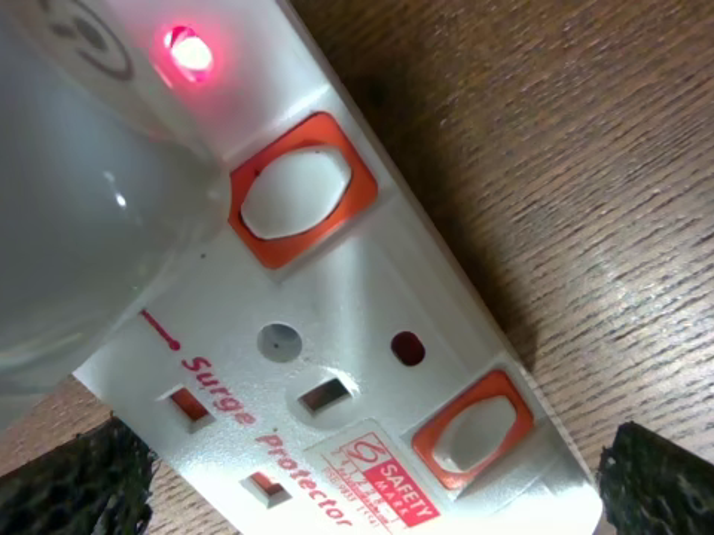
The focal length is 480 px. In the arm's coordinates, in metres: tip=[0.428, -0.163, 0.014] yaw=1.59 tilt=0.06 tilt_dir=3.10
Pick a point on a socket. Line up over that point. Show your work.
Socket: pixel (327, 357)
Where the gripper would land: (381, 443)
Offset right in the image: about -0.010 m
Offset up in the image: about 0.023 m
Image right, in the arm's axes = (cos(yaw), sin(yaw)) = (cos(1.59), sin(1.59)) = (-0.019, 1.000)
Image up, in the arm's axes = (-sin(yaw), cos(yaw)) = (-1.000, -0.019)
Move = offset right * image right + offset up * image up = -0.010 * (-0.019, 1.000) + 0.023 * (-1.000, -0.019) = (-0.023, -0.010) m
New position = tip + move = (0.428, -0.163) + (-0.023, -0.010) = (0.405, -0.173) m
Distance to move = sqrt((-0.023)^2 + (-0.010)^2) = 0.025 m
Lined up to begin with (within 0.02 m)? 0.025 >= 0.02, so no
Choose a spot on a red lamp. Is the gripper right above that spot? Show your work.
Red lamp: pixel (186, 54)
Where the gripper would land: (381, 443)
Offset right in the image: about -0.028 m
Offset up in the image: about 0.070 m
Image right, in the arm's axes = (cos(yaw), sin(yaw)) = (cos(1.59), sin(1.59)) = (-0.019, 1.000)
Image up, in the arm's axes = (-sin(yaw), cos(yaw)) = (-1.000, -0.019)
Move = offset right * image right + offset up * image up = -0.028 * (-0.019, 1.000) + 0.070 * (-1.000, -0.019) = (-0.069, -0.029) m
New position = tip + move = (0.428, -0.163) + (-0.069, -0.029) = (0.359, -0.192) m
Distance to move = sqrt((-0.069)^2 + (-0.029)^2) = 0.075 m
Lined up (within 0.02 m)? 0.075 >= 0.02, so no
